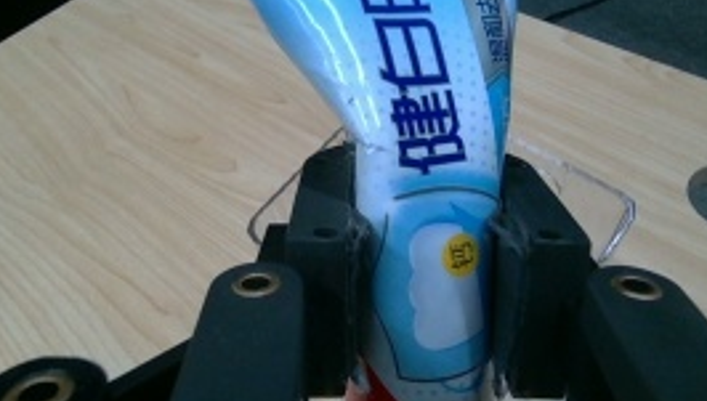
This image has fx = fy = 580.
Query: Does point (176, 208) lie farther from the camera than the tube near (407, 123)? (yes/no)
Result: yes
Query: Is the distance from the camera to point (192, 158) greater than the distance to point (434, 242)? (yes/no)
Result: yes
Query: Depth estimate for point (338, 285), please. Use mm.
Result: 80 millimetres
